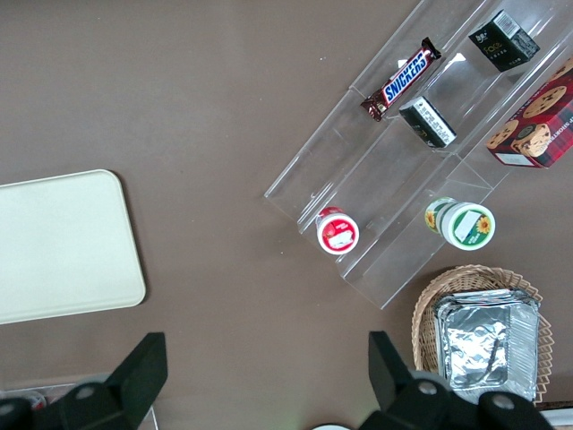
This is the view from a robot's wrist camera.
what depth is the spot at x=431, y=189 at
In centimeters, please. Along the camera's viewing axis, the spot at x=431, y=189 is 58.2 cm out.
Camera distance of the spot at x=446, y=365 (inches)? Looking through the camera, the spot at x=446, y=365 is about 22.6 in away.
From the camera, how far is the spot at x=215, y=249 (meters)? The z-distance from the camera to the spot at x=215, y=249 is 0.622 m.
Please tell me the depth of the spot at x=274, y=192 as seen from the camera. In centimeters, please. In camera coordinates, the spot at x=274, y=192 has a depth of 59.9 cm.
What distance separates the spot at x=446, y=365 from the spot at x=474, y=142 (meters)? The Euclidean distance from the spot at x=446, y=365 to the spot at x=474, y=142 measures 0.355 m.
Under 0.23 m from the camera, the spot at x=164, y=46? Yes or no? No
